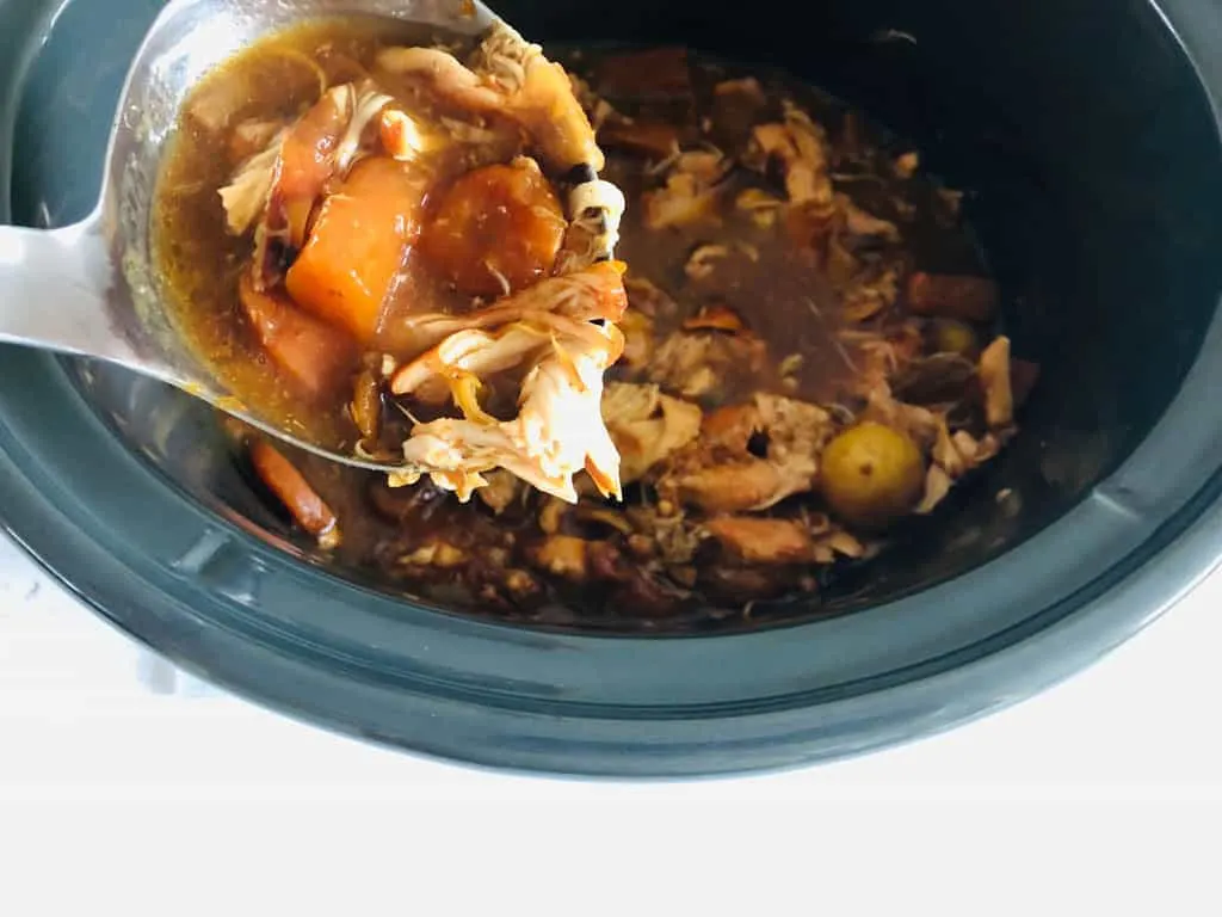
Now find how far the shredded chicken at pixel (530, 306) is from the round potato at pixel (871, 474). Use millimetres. Around 103 mm.
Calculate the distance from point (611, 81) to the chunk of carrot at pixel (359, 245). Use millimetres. Around 142 mm.
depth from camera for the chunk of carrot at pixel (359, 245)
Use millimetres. Around 398 mm.
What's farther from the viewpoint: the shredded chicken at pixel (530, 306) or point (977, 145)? Point (977, 145).
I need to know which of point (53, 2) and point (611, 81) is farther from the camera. Point (611, 81).
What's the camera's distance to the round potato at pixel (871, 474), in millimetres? Around 454 mm.
